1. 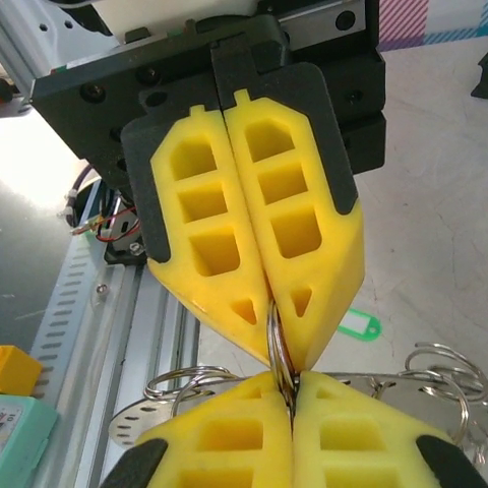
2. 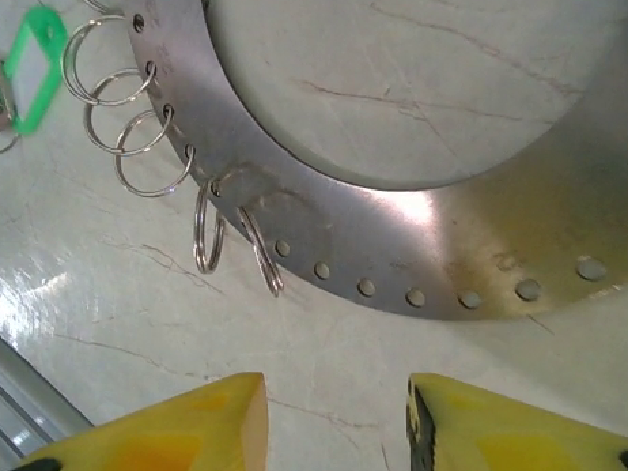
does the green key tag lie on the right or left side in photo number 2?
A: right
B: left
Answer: B
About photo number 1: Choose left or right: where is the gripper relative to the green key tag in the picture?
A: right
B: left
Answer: B
